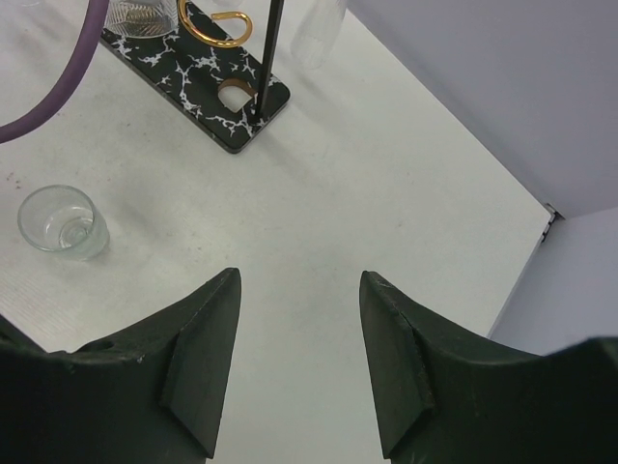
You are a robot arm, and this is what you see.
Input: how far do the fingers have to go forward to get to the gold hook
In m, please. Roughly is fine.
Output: Around 0.22 m forward.
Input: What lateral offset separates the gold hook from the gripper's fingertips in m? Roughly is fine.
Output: About 0.05 m left.
